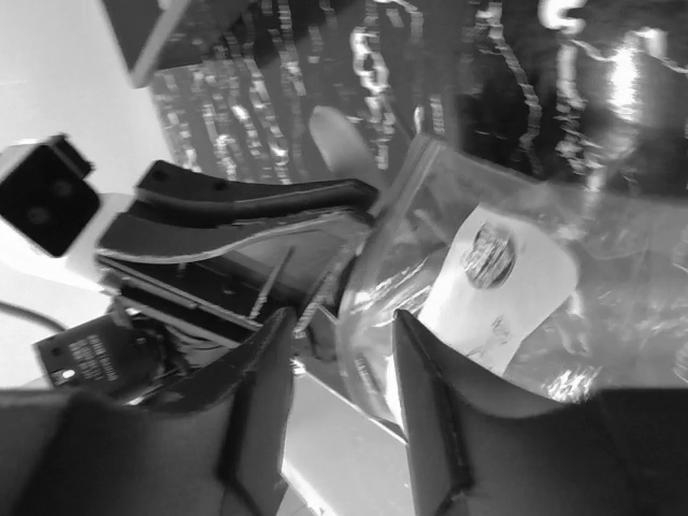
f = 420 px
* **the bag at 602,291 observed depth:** 205 mm
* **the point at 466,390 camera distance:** 76 mm
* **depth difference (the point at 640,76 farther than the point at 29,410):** 128 mm
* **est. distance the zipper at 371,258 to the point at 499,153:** 98 mm
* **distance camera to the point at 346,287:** 192 mm
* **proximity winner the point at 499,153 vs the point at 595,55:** the point at 595,55
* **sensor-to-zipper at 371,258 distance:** 181 mm
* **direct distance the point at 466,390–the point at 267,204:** 131 mm
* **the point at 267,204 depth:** 184 mm
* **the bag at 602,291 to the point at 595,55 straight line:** 108 mm
